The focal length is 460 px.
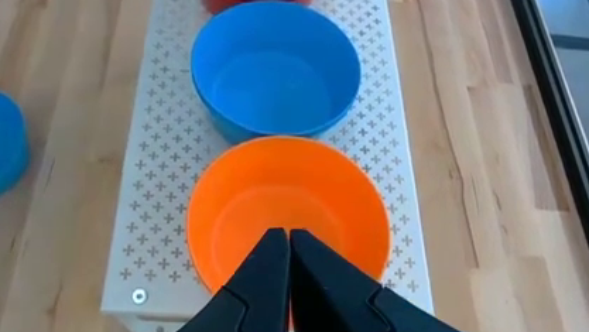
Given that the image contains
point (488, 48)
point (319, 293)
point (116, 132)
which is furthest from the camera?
point (488, 48)

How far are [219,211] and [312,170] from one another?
0.212 feet

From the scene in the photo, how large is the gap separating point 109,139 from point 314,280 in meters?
0.45

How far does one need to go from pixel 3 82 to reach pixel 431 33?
0.53 metres

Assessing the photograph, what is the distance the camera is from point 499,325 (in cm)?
45.4

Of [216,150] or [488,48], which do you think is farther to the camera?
[488,48]

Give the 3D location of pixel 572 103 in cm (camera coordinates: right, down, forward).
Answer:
(33.8, -7.5, 59.0)

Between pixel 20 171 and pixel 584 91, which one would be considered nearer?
pixel 20 171

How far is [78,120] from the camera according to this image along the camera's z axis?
483 mm

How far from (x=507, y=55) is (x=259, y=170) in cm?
47.2

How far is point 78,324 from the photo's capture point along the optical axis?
1.278 ft

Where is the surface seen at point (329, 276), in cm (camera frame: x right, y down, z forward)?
(0.6, 1.9, 8.0)

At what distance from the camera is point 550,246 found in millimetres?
503

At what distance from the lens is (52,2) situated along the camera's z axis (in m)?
0.55

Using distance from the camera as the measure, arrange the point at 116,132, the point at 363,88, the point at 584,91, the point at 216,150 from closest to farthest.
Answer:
1. the point at 216,150
2. the point at 363,88
3. the point at 116,132
4. the point at 584,91

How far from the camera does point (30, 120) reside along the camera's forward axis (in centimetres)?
47.3

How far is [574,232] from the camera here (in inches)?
20.32

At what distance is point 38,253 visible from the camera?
411 mm

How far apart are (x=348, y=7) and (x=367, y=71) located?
7.7cm

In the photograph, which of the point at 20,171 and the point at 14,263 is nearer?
the point at 14,263

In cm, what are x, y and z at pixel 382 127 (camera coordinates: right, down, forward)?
(6.9, -3.0, 37.5)

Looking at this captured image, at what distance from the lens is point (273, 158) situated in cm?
29.2

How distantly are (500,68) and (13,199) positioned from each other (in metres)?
0.59
